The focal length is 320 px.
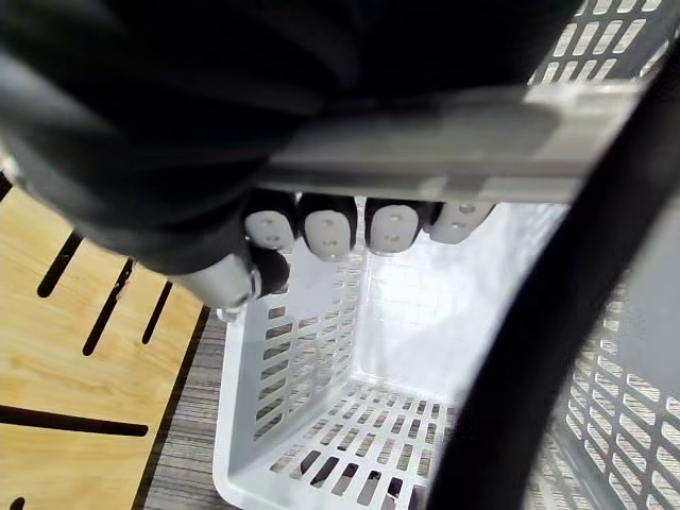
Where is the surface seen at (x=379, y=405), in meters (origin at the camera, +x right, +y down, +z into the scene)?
(0.048, 0.138, 0.322)

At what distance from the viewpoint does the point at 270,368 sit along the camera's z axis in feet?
0.750

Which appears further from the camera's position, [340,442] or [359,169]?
[340,442]

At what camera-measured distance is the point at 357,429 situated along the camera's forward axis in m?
0.283

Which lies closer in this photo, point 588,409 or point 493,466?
point 493,466

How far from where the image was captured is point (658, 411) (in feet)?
0.622

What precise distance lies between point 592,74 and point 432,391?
0.305 metres

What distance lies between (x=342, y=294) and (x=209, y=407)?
22.71 inches

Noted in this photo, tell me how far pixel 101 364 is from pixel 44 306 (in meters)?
0.146

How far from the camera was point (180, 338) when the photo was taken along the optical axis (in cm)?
72.3

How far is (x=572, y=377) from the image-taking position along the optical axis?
0.271m

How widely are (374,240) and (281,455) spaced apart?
0.216 m

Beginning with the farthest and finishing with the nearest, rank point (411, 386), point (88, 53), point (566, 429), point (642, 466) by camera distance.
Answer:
1. point (411, 386)
2. point (566, 429)
3. point (642, 466)
4. point (88, 53)

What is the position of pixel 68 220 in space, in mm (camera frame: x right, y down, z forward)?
(-50, -9, 61)

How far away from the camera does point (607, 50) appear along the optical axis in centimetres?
19.5

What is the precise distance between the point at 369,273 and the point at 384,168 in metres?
0.297

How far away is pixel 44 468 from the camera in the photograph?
1.540ft

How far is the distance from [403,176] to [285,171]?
25 millimetres

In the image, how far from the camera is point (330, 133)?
6.3 cm

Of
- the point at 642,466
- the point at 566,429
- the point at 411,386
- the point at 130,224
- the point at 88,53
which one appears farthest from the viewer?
the point at 411,386

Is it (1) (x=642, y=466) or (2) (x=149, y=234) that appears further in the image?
(1) (x=642, y=466)

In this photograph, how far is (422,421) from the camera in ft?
0.997

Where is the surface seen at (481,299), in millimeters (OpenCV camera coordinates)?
(156, 33, 335)
